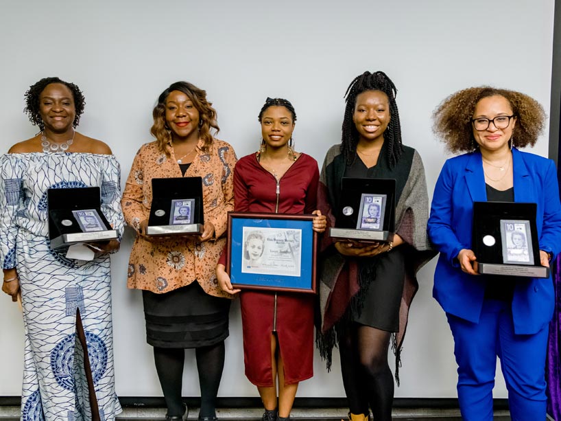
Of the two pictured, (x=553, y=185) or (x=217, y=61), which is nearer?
(x=553, y=185)

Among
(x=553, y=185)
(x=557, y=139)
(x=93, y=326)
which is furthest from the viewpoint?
(x=557, y=139)

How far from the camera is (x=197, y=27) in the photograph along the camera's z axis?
2434mm

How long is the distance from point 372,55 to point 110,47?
1.59m

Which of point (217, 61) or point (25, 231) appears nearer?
point (25, 231)

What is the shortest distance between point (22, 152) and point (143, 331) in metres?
1.27

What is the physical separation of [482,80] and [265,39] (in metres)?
1.34

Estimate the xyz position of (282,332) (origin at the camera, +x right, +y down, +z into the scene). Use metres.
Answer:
(0.01, 0.59, 1.93)

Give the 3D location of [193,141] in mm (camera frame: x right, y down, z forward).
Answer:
(-462, -365, 2131)

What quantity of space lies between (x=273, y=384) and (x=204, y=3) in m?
2.21

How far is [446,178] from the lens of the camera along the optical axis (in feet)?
5.97

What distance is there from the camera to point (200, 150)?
2.09m

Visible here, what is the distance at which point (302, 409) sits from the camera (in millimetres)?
2547

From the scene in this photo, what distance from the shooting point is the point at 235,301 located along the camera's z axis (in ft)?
8.23

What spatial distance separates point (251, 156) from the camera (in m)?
2.04

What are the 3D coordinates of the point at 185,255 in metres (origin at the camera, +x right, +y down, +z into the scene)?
(-0.48, 0.23, 2.04)

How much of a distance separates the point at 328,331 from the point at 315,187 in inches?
28.5

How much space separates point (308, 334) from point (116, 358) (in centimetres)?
135

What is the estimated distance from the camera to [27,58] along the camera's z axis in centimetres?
245

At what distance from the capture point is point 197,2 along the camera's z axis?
2430 mm

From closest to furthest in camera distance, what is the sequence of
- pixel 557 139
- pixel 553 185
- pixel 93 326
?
pixel 553 185 → pixel 93 326 → pixel 557 139

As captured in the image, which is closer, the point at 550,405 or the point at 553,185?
the point at 553,185

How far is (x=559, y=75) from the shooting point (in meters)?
2.37
